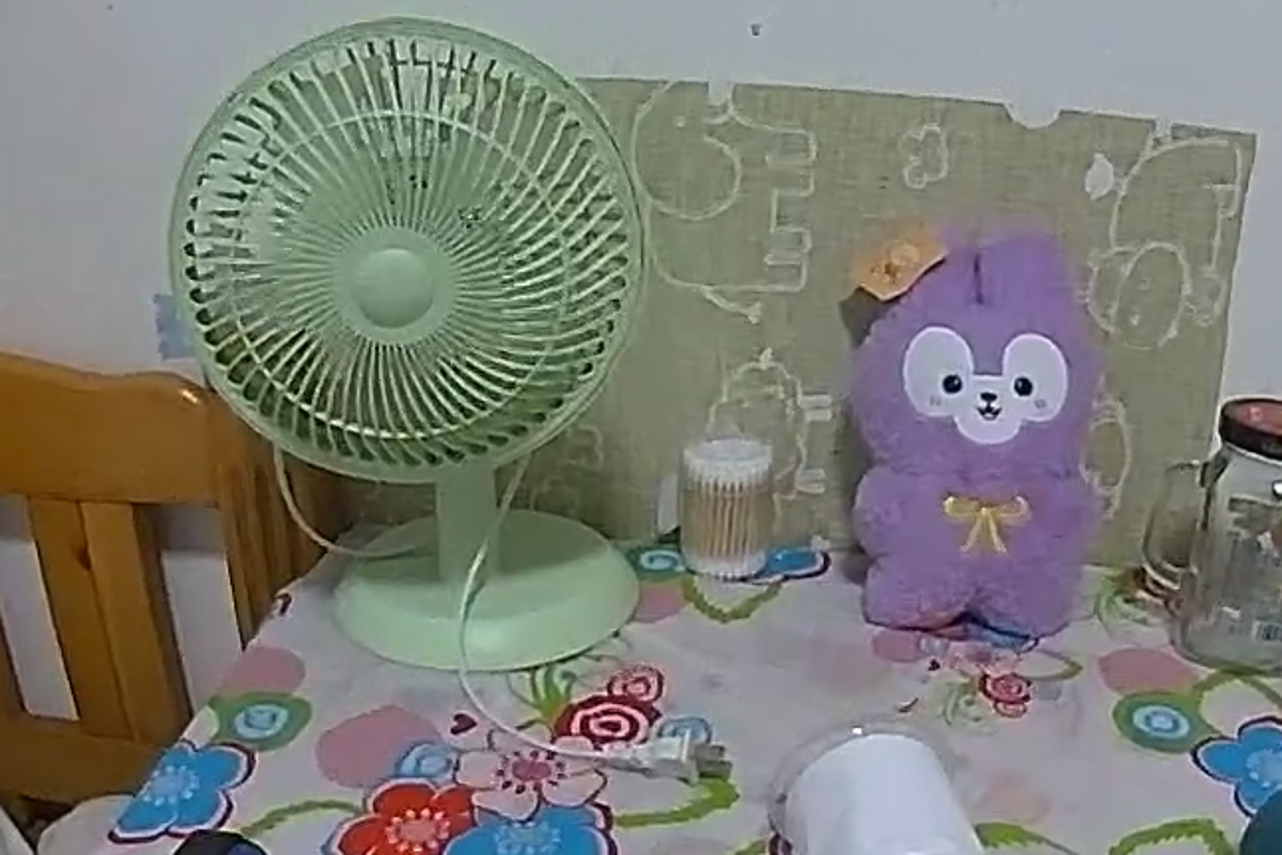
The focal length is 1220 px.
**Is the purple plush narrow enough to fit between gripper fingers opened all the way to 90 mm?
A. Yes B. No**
B

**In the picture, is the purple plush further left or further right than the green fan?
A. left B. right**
B

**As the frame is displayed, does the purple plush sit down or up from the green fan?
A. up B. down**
B

